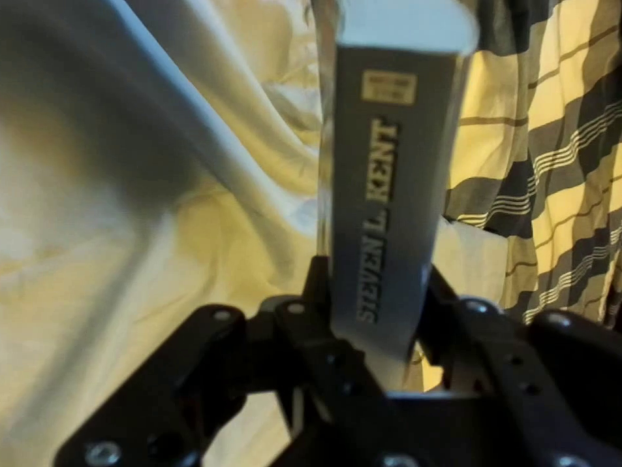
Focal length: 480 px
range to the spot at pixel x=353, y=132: 10.4 cm.
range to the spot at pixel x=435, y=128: 10.0 cm.
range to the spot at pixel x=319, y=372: 9.3 cm.
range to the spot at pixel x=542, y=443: 7.5 cm.
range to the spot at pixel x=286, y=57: 35.3 cm.
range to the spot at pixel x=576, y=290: 108.2 cm.
